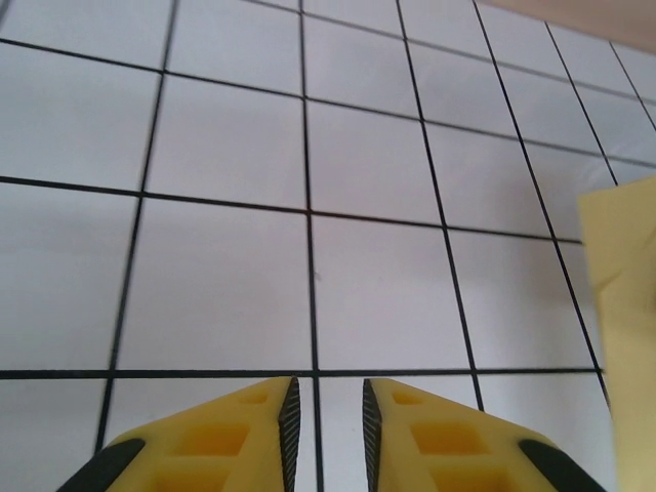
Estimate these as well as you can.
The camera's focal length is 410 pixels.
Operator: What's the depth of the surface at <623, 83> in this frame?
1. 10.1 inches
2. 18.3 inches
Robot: 2
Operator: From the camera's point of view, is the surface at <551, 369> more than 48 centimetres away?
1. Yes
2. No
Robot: 2
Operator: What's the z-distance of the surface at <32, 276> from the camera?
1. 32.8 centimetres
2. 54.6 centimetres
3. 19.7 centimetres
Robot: 3
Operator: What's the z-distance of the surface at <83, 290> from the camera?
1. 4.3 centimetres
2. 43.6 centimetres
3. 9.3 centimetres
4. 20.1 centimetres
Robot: 4
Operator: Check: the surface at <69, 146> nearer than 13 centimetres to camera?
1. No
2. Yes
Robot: 1
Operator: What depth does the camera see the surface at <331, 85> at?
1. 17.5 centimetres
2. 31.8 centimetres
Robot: 2
